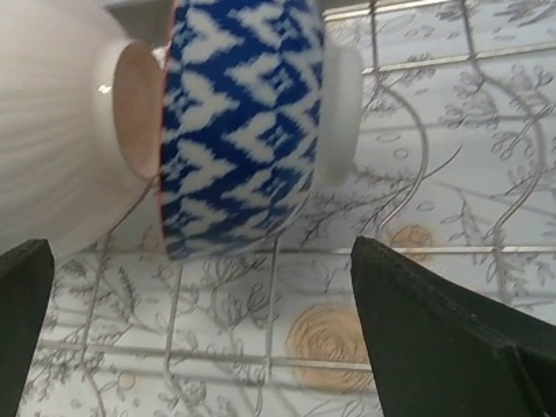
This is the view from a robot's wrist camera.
fingertip proximity the blue-patterned bowl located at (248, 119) or the dish rack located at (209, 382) - The blue-patterned bowl
